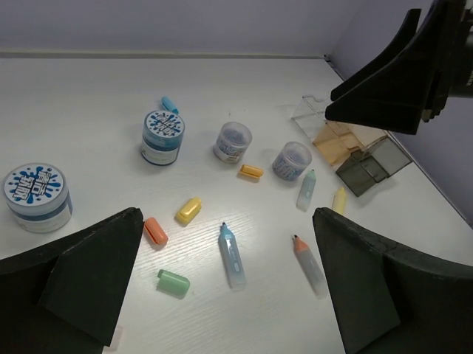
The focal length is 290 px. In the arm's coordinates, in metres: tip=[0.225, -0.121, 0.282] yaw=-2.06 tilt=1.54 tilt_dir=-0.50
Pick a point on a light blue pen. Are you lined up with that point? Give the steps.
Light blue pen: at (231, 257)
Going straight down, the gripper lands at: (164, 321)
Gap right in the picture: about 0.082 m
Gap up in the picture: about 0.090 m
Picture right, in the arm's axes = (cos(yaw), sin(yaw)) = (cos(-2.06), sin(-2.06)) = (-0.470, -0.883)
Picture up, in the arm's axes = (-sin(yaw), cos(yaw)) = (0.883, -0.470)
Move = gap right * picture right + gap up * picture up = 0.082 * (-0.470, -0.883) + 0.090 * (0.883, -0.470) = (0.041, -0.115) m
Goal = tip + move = (0.225, -0.121) + (0.041, -0.115) = (0.266, -0.236) m
Length of the move = sqrt(0.041^2 + (-0.115)^2) = 0.122 m
Lined up (within 0.02 m)? 0.122 >= 0.02, so no
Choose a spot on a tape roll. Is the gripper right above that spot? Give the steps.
Tape roll: at (162, 138)
Going straight down, the gripper lands at: (164, 321)
Gap right in the picture: about -0.049 m
Gap up in the picture: about 0.238 m
Picture right, in the arm's axes = (cos(yaw), sin(yaw)) = (cos(-2.06), sin(-2.06)) = (-0.470, -0.883)
Picture up, in the arm's axes = (-sin(yaw), cos(yaw)) = (0.883, -0.470)
Move = gap right * picture right + gap up * picture up = -0.049 * (-0.470, -0.883) + 0.238 * (0.883, -0.470) = (0.233, -0.069) m
Goal = tip + move = (0.225, -0.121) + (0.233, -0.069) = (0.458, -0.190) m
Length of the move = sqrt(0.233^2 + (-0.069)^2) = 0.243 m
Lined up (within 0.02 m)? 0.243 >= 0.02, so no
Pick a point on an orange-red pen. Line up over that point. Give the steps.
Orange-red pen: at (310, 264)
Going straight down, the gripper lands at: (164, 321)
Gap right in the picture: about 0.217 m
Gap up in the picture: about 0.097 m
Picture right, in the arm's axes = (cos(yaw), sin(yaw)) = (cos(-2.06), sin(-2.06)) = (-0.470, -0.883)
Picture up, in the arm's axes = (-sin(yaw), cos(yaw)) = (0.883, -0.470)
Move = gap right * picture right + gap up * picture up = 0.217 * (-0.470, -0.883) + 0.097 * (0.883, -0.470) = (-0.016, -0.237) m
Goal = tip + move = (0.225, -0.121) + (-0.016, -0.237) = (0.209, -0.358) m
Length of the move = sqrt((-0.016)^2 + (-0.237)^2) = 0.238 m
Lined up before the move (within 0.02 m)? 0.238 >= 0.02, so no
